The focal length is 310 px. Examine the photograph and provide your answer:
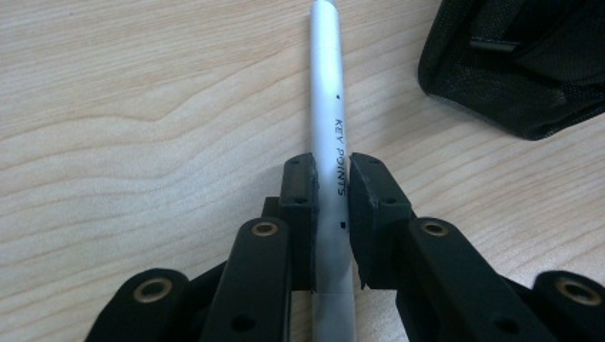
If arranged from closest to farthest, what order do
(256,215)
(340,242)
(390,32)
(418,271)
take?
(418,271) → (340,242) → (256,215) → (390,32)

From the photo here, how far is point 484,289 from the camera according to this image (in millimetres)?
54

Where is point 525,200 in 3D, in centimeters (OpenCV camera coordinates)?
(8.3, 1.1, 11.4)

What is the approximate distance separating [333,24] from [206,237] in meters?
0.10

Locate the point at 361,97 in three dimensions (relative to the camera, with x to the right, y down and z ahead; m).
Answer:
(0.024, -0.031, 0.128)

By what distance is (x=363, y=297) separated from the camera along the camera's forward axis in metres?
0.09

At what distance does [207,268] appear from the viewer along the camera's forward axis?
0.10 m

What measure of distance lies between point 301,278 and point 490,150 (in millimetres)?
92

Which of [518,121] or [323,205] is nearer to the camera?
[323,205]

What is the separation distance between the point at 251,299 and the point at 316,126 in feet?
0.20

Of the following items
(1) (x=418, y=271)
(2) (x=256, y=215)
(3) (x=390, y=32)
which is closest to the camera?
(1) (x=418, y=271)

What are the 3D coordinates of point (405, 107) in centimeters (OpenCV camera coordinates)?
(4.2, -2.6, 12.7)

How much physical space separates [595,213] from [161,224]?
15.7 centimetres

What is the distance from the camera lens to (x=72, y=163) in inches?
4.60

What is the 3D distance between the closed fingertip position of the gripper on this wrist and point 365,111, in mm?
38

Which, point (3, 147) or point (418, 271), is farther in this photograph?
point (3, 147)

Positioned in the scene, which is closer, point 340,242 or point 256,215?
point 340,242

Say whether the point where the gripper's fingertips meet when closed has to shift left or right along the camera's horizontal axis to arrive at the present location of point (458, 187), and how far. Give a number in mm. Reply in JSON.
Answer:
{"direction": "right", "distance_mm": 49}

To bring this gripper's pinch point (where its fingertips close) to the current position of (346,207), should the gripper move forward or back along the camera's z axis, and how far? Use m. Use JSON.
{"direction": "back", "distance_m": 0.020}

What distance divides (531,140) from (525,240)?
4.1 cm

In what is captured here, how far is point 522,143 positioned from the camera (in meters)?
0.12

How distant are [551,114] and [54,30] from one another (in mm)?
206

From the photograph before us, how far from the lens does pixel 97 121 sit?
123 millimetres

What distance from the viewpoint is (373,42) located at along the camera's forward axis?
0.455 ft

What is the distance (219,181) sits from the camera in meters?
0.12

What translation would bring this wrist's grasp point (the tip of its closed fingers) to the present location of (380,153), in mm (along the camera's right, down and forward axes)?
(20, -14, 6)

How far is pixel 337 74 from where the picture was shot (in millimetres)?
118
